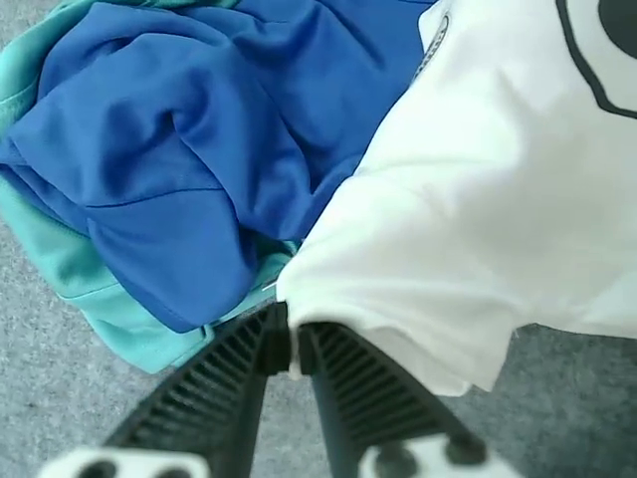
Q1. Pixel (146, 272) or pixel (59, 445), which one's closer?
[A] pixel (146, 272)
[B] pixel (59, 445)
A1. [A]

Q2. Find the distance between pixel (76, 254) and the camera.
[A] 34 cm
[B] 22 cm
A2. [B]

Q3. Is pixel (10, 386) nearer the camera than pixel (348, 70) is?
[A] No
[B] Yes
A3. [A]

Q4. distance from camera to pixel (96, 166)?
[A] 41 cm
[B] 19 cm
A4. [B]

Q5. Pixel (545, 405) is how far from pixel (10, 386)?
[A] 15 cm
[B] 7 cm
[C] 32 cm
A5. [C]

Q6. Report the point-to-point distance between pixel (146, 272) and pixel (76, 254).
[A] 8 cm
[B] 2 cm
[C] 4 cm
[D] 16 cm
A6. [C]

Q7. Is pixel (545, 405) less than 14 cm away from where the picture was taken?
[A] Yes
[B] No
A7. [B]

